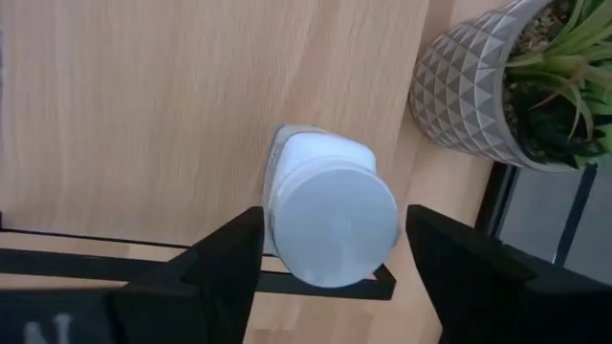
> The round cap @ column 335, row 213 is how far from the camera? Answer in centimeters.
9.2 cm
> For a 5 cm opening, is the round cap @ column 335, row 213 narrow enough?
yes
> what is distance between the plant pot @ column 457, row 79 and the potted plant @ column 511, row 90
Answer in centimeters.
4.3 cm
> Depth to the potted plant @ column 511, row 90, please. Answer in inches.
8.2 in
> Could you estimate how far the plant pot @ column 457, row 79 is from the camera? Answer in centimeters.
24.3 cm
